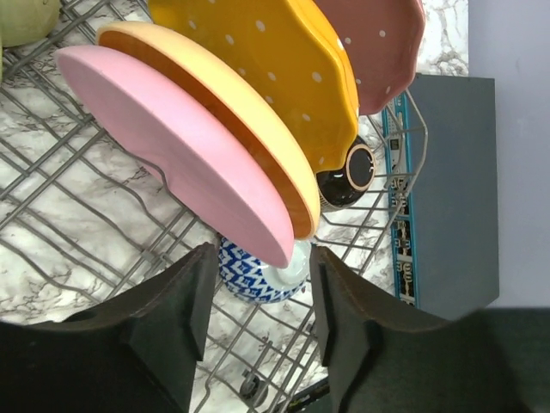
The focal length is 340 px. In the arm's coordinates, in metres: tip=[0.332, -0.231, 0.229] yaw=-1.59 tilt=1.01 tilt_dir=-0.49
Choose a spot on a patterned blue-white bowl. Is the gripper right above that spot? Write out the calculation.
Patterned blue-white bowl: at (254, 281)
Spot straight below the gripper: (140, 226)
Offset right in the image ~ 0.098 m
Offset up in the image ~ -0.057 m
Image right, in the arm's axes = (cos(yaw), sin(yaw)) = (cos(-1.59), sin(-1.59)) = (-0.019, -1.000)
Image up, in the arm's axes = (-sin(yaw), cos(yaw)) = (1.000, -0.019)
Move = offset right * image right + offset up * image up = 0.098 * (-0.019, -1.000) + (-0.057) * (1.000, -0.019) = (-0.059, -0.097) m
Target = tip + move = (0.332, -0.231) + (-0.059, -0.097) = (0.273, -0.328) m
Length of the move = sqrt((-0.059)**2 + (-0.097)**2) = 0.114 m
Lined up (within 0.02 m)? 0.114 >= 0.02, so no
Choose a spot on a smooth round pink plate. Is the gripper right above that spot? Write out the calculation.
Smooth round pink plate: at (151, 116)
Spot straight below the gripper: (140, 226)
Offset right in the image ~ -0.040 m (measured parallel to the ground, though from here the point appears right of the landing spot)
Offset up in the image ~ 0.059 m
Image right, in the arm's axes = (cos(yaw), sin(yaw)) = (cos(-1.59), sin(-1.59)) = (-0.019, -1.000)
Image up, in the arm's axes = (-sin(yaw), cos(yaw)) = (1.000, -0.019)
Move = offset right * image right + offset up * image up = -0.040 * (-0.019, -1.000) + 0.059 * (1.000, -0.019) = (0.060, 0.039) m
Target = tip + move = (0.332, -0.231) + (0.060, 0.039) = (0.392, -0.192) m
Length of the move = sqrt(0.060**2 + 0.039**2) = 0.072 m
Lined up (within 0.02 m)? 0.072 >= 0.02, so no
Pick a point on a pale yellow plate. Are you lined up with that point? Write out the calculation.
Pale yellow plate: at (155, 45)
Spot straight below the gripper: (140, 226)
Offset right in the image ~ -0.034 m (measured parallel to the ground, though from here the point appears right of the landing spot)
Offset up in the image ~ 0.098 m
Image right, in the arm's axes = (cos(yaw), sin(yaw)) = (cos(-1.59), sin(-1.59)) = (-0.019, -1.000)
Image up, in the arm's axes = (-sin(yaw), cos(yaw)) = (1.000, -0.019)
Move = offset right * image right + offset up * image up = -0.034 * (-0.019, -1.000) + 0.098 * (1.000, -0.019) = (0.099, 0.032) m
Target = tip + move = (0.332, -0.231) + (0.099, 0.032) = (0.431, -0.199) m
Length of the move = sqrt(0.099**2 + 0.032**2) = 0.104 m
Lined up (within 0.02 m)? 0.104 >= 0.02, so no
